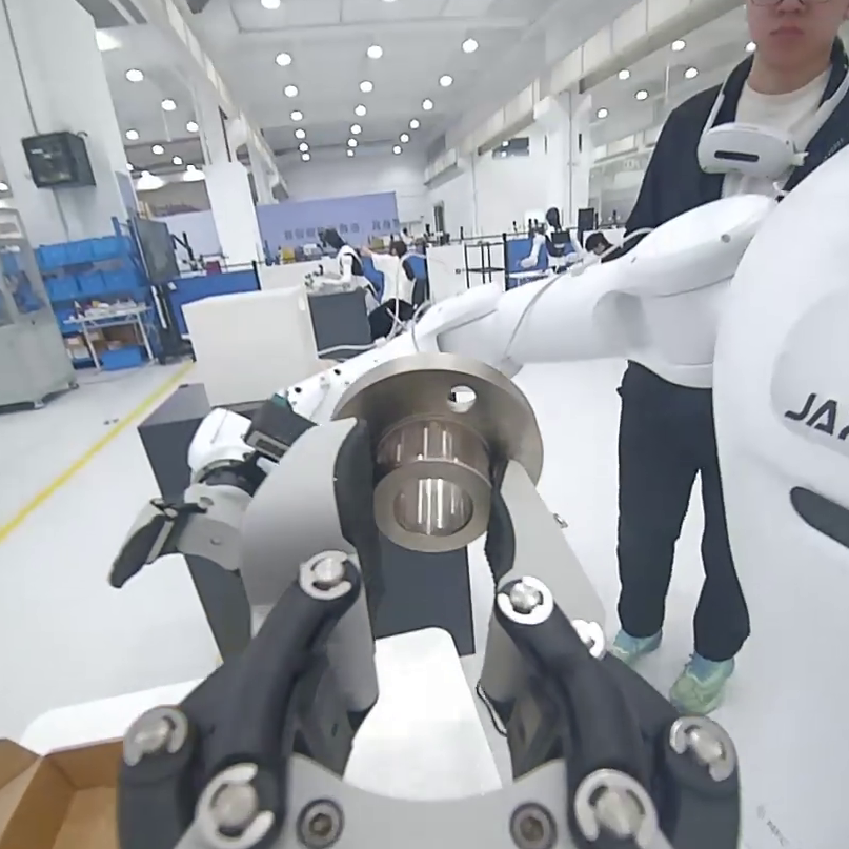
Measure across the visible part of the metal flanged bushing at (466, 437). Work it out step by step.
True size ~ 4.0 cm
Edge pixels: (377, 472), (534, 412)
Apparent size = sqrt((534 - 377)**2 + (472 - 412)**2) = 168 px
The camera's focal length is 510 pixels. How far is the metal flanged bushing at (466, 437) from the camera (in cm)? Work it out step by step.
Distance = focal length * true size / apparent size = 510 * 4.0 / 168 = 12.1 cm
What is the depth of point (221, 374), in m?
1.19
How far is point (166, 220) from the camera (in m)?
6.81
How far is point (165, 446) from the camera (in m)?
1.17
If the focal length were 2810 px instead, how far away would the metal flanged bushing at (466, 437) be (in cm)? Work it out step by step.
Distance = focal length * true size / apparent size = 2810 * 4.0 / 168 = 66.9 cm
